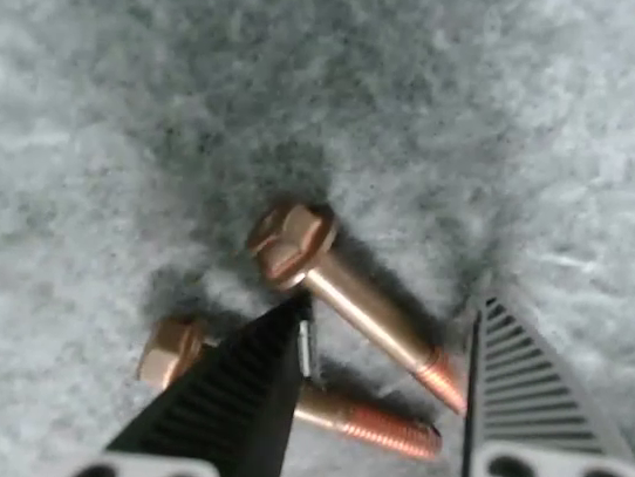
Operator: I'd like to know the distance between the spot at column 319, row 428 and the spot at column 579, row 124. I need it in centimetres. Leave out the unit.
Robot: 8.8
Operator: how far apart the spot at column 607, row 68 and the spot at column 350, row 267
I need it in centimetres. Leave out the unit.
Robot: 6.1
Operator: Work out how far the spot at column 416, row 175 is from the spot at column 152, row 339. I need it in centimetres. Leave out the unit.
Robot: 6.3
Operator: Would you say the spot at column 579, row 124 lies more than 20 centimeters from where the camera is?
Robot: Nope
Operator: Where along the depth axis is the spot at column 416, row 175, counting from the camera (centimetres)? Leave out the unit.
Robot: 10.4
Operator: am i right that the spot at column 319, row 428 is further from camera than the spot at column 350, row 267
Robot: Yep
